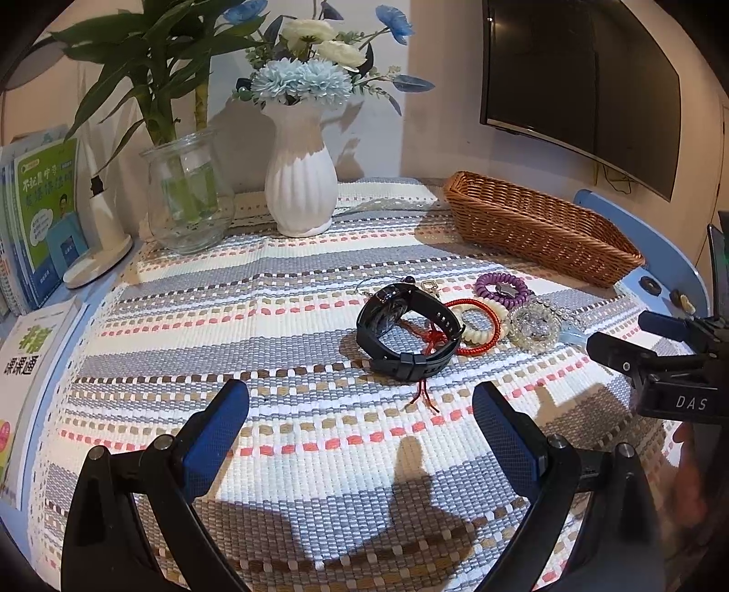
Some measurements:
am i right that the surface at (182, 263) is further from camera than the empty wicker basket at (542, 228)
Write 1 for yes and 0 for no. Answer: 1
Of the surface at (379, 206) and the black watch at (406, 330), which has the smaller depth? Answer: The black watch at (406, 330), I think.
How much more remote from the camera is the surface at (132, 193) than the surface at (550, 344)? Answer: It's 14.7 cm farther away.
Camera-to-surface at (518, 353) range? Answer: The surface at (518, 353) sits about 19.5 cm away.
